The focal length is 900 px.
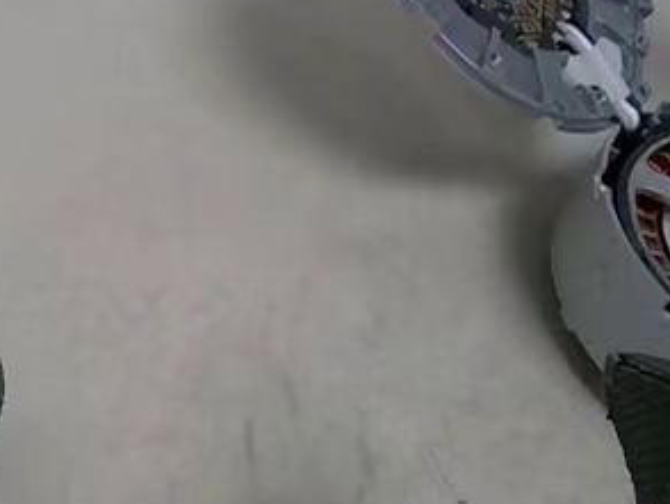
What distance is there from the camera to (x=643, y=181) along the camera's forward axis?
166mm

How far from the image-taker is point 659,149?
17.5 centimetres

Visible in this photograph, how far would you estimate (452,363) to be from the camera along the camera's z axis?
0.15 m

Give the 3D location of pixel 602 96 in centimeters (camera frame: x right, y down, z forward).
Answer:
(4.5, -2.6, 16.4)

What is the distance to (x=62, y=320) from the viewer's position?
136 mm

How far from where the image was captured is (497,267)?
0.17 meters

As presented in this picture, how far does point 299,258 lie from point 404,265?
0.02m

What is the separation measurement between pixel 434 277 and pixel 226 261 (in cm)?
3.7

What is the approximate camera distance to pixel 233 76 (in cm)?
18.2

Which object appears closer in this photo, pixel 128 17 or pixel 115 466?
pixel 115 466

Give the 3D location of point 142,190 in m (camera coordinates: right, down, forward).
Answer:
(-0.034, -0.011, 0.157)

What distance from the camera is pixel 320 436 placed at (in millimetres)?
139

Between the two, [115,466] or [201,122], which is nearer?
[115,466]

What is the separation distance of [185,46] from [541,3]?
0.221ft

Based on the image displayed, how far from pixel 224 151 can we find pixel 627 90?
7.2 centimetres

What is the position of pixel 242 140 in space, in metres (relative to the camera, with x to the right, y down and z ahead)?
(-0.018, -0.021, 0.172)

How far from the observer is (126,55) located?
0.579 ft

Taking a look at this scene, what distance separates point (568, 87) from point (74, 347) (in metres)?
0.09

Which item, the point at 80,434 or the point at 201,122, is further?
the point at 201,122

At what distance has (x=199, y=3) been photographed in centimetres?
19.2

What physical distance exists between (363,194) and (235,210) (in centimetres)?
2.6
